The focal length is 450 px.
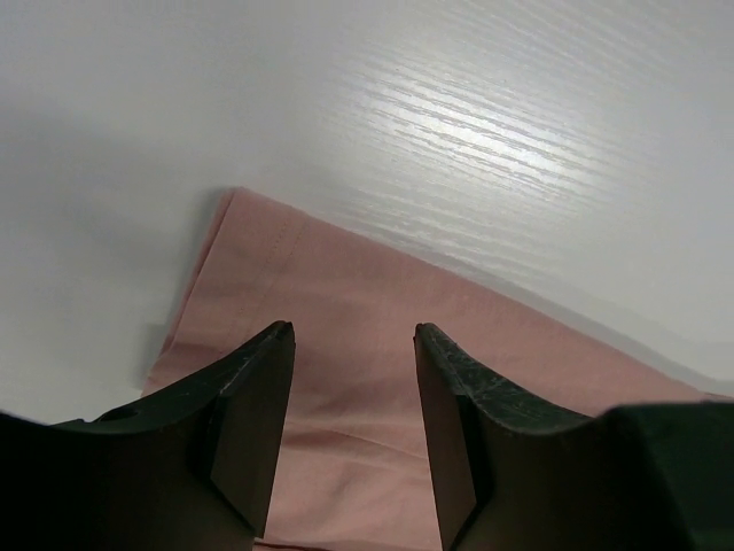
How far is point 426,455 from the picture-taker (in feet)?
0.690

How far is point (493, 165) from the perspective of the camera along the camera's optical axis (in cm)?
18.1

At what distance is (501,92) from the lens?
0.175 meters

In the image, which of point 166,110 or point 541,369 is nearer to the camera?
point 166,110

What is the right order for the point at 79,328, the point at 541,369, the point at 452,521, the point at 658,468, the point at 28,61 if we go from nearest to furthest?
the point at 658,468 → the point at 452,521 → the point at 28,61 → the point at 79,328 → the point at 541,369

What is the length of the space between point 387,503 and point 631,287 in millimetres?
149

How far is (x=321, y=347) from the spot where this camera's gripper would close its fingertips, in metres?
0.040

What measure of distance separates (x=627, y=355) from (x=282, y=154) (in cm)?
17.6

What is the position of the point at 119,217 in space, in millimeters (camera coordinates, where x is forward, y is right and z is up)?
(164, -91, 23)

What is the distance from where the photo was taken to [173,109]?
15.8cm

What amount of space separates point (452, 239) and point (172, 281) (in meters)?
0.112

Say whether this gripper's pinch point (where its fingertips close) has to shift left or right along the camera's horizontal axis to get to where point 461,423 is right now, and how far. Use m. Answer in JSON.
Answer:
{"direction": "right", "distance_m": 0.022}

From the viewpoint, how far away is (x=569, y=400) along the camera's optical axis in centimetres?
21.1

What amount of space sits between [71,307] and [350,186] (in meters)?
0.115

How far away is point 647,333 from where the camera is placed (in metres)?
0.210

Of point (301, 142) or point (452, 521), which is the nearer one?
point (452, 521)

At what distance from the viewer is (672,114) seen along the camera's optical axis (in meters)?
0.186

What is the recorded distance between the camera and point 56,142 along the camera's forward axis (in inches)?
6.09

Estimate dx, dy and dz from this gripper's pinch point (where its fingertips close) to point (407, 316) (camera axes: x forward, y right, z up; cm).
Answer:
(4.0, 2.2, 0.1)

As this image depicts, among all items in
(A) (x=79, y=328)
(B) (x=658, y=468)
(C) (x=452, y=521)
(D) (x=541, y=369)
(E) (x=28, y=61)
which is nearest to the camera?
(B) (x=658, y=468)

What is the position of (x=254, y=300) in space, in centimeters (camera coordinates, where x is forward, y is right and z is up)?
(17.7, -4.5, -0.8)

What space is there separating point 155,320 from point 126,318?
0.034 ft

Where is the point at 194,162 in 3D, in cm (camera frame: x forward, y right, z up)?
(16.4, -6.4, 4.3)

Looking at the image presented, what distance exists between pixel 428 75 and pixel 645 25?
90mm

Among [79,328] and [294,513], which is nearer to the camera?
[79,328]

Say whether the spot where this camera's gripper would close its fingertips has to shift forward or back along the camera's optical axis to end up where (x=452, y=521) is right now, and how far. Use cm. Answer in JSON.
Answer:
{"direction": "back", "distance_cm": 6.1}

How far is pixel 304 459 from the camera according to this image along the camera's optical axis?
0.656 feet
